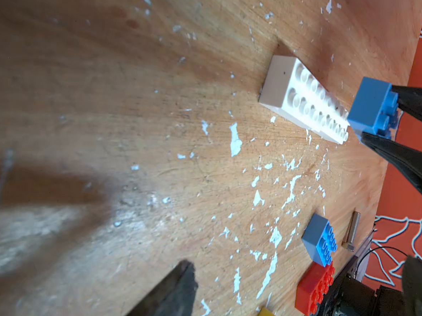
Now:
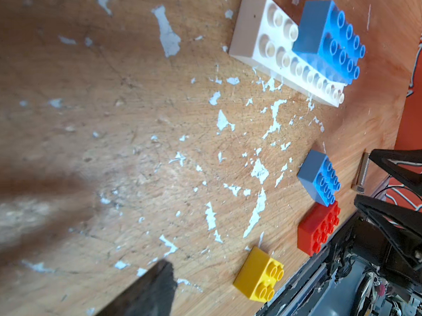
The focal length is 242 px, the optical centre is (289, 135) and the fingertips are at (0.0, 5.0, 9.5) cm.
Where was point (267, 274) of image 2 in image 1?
out of view
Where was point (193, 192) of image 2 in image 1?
[229, 259]
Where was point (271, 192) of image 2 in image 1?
[281, 255]
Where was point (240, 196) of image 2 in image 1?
[259, 260]
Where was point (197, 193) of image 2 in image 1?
[232, 260]
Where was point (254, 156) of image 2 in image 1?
[273, 224]
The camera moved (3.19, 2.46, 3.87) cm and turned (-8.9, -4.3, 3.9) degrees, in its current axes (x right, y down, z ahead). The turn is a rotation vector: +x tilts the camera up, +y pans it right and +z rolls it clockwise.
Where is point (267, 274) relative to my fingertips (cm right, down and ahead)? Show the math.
Same point in image 1: out of view, so can't triangulate
Estimated depth ~ 19.3 cm
Right of the camera ~ -1.8 cm
Down from the camera ~ 10.4 cm
Offset = (right, down, depth) - fingertips = (-1.8, 10.4, 19.3) - (0.0, 5.0, 9.5) = (-1.8, 5.4, 9.8) cm
Between the fingers? no
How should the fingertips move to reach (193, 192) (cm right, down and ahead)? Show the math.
Same point in image 1: (229, 259)
Lens distortion: small
Without the rotation = (229, 259) rotated by (8.9, 4.3, -3.9) degrees = (258, 216)
Disparity in x = 258 - 193 = 65 px
Pixels from centre = 258 - 289 = -31 px
Depth = (focal length * move right - pixels from centre * move ahead) / disparity = (242 * 3.19 - (-31) * 3.87) / 65 = (771.98 - (-119.97)) / 65 = 891.95 / 65 = 13.7 cm
Right of the camera ~ -5.5 cm
Down from the camera ~ 3.0 cm
Offset = (right, down, depth) - fingertips = (-5.5, 3.0, 13.7) - (0.0, 5.0, 9.5) = (-5.5, -2.0, 4.2) cm
Between the fingers? no
